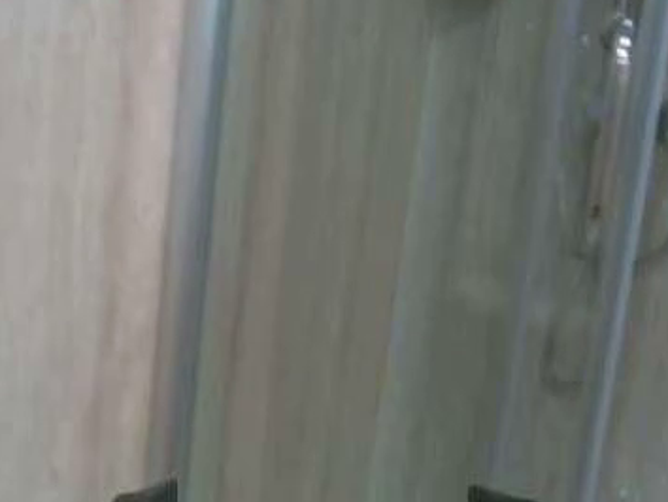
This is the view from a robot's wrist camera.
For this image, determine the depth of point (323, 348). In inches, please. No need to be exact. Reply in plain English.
In this image, the depth of point (323, 348) is roughly 25 in.
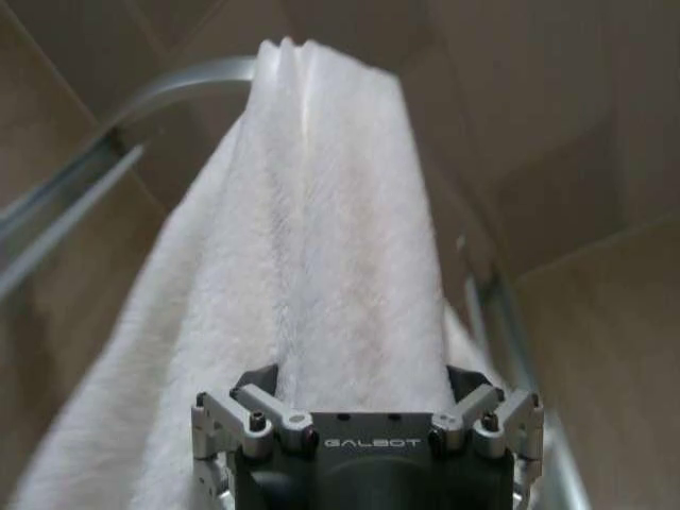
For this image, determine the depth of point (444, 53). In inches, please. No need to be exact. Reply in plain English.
In this image, the depth of point (444, 53) is roughly 31 in.
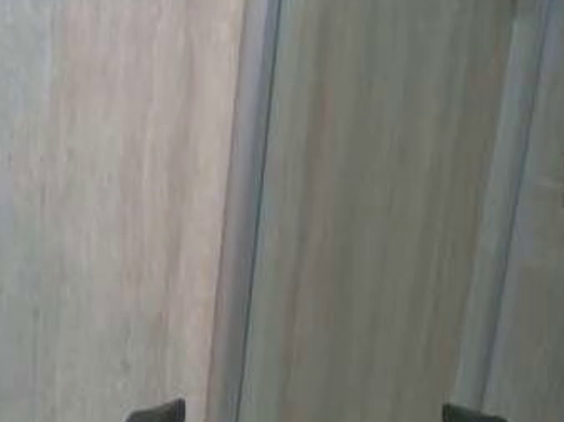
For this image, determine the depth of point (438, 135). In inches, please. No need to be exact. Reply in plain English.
In this image, the depth of point (438, 135) is roughly 22 in.
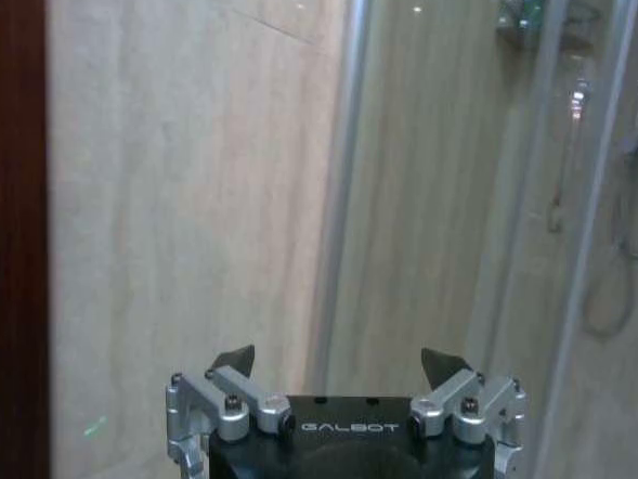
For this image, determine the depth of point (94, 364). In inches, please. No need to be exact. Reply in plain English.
In this image, the depth of point (94, 364) is roughly 21 in.
